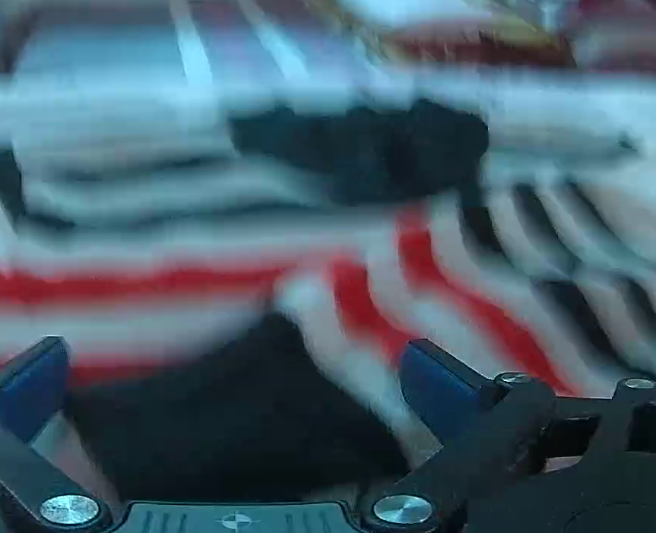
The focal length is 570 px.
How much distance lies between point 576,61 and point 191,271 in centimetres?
144.6

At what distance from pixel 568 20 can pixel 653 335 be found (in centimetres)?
142.5

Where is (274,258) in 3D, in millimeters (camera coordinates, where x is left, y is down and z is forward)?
(21, -3, 221)

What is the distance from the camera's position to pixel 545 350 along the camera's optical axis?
0.20 meters

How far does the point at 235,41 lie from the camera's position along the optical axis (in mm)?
1310

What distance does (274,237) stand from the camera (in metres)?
0.23

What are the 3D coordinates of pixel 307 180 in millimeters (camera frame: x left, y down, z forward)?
(9, -40, 262)

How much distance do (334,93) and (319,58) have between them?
99.6 cm

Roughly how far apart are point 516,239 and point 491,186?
0.05 metres

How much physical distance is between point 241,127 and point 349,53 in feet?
3.69

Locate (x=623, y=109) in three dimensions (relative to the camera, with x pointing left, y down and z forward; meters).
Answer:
(-0.259, -0.126, 0.427)

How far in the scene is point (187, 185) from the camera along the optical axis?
0.796 ft

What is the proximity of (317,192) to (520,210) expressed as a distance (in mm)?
98

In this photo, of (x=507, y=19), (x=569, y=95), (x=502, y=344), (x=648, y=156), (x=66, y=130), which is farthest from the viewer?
(x=507, y=19)

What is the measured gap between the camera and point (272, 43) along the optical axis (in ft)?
4.33

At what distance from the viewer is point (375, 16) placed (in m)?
1.22

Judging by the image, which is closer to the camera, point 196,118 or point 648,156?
point 196,118

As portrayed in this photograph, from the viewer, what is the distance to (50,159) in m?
0.24

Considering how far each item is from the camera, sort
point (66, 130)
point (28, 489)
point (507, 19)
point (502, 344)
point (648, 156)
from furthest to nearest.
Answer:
1. point (507, 19)
2. point (648, 156)
3. point (66, 130)
4. point (502, 344)
5. point (28, 489)

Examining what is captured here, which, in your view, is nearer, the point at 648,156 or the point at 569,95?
the point at 648,156

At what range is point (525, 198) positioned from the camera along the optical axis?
0.887 ft

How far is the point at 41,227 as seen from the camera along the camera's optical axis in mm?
206
